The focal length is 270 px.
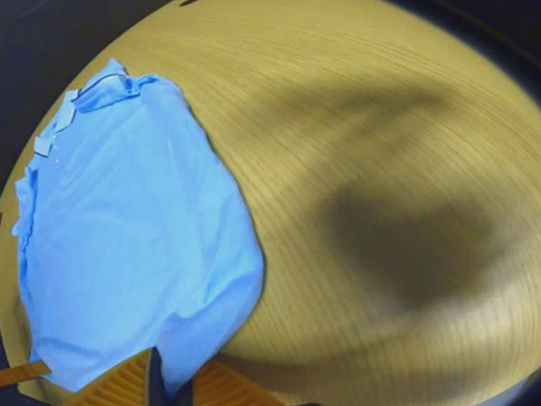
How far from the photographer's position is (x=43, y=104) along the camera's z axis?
1.355ft

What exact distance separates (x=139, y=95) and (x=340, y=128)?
0.656ft

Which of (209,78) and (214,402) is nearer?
(214,402)

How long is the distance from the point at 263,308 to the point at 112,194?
172 millimetres

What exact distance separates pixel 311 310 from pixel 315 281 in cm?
1.7

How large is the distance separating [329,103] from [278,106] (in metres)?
0.037

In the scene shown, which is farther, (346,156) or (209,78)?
(209,78)

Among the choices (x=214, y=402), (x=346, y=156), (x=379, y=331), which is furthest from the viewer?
(x=346, y=156)

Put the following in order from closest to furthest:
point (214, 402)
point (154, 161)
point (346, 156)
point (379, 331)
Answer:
point (214, 402), point (379, 331), point (346, 156), point (154, 161)

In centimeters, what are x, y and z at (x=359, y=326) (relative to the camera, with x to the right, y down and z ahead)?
(5.2, 6.3, 11.5)

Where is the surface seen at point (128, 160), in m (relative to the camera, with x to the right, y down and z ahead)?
(-0.120, -0.047, 0.210)

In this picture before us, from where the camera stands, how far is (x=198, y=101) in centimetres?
20.6

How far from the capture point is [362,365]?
0.349 ft

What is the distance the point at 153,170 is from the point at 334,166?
135 millimetres

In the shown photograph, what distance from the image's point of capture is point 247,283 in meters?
0.135

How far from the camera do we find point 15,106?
34.8cm

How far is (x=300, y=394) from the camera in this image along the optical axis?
11.0 centimetres

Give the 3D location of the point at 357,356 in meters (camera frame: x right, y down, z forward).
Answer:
(0.055, 0.080, 0.109)

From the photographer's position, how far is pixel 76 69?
404 mm

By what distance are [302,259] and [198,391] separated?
88 millimetres

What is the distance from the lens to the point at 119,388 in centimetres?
6.6

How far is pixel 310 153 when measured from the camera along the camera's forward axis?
0.507ft

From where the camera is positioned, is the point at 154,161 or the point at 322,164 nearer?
the point at 322,164
